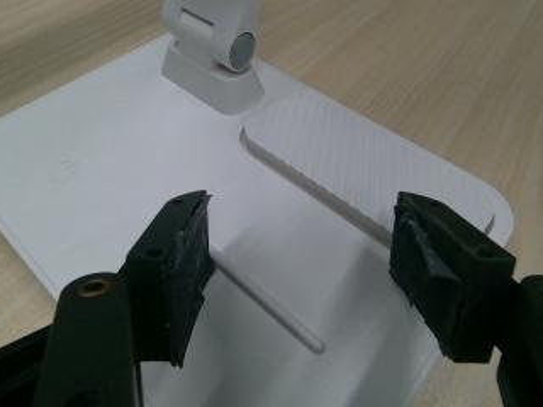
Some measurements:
- Give me the depth of the point at (418, 262). (Unit: cm)
- 8.2 cm
- How much distance separates the camera from the point at (358, 60)? (Unit: cm)
- 20.6 cm
- Depth check: which is nearer the camera, the point at (11, 73) or the point at (173, 228)?
- the point at (173, 228)
- How far is it from the point at (11, 73) over to the point at (418, 262)? (Unit: cm)
- 21.0 cm
- Tell me the distance between the camera and the point at (27, 31). (Unit: cm)
- 21.0 cm
- From this vantage point, how far off is the point at (195, 362)? (Unit: cm)
- 8.3 cm
